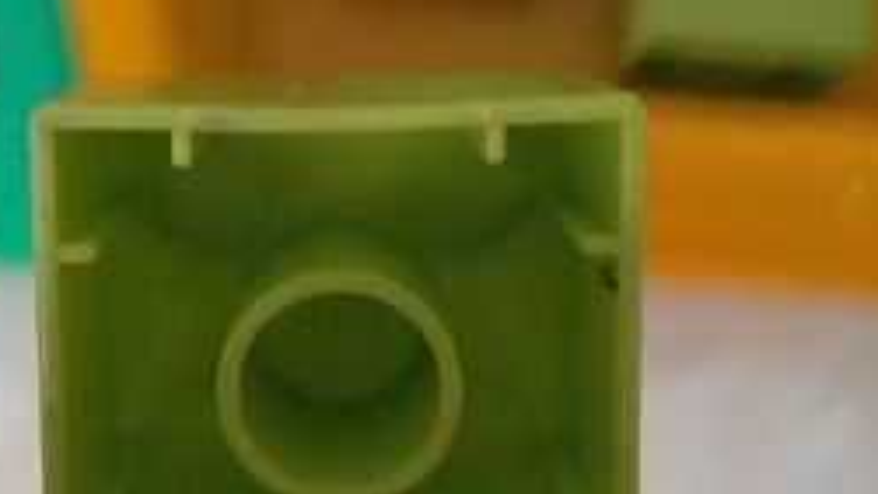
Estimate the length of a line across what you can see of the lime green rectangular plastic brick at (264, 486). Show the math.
Actual size ≈ 3.1 cm
Endpoints: (47, 486), (634, 486)
Apparent size = 634 - 47 = 587 px
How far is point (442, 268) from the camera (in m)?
0.084
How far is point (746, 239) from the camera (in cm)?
17.3
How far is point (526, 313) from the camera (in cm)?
8.4
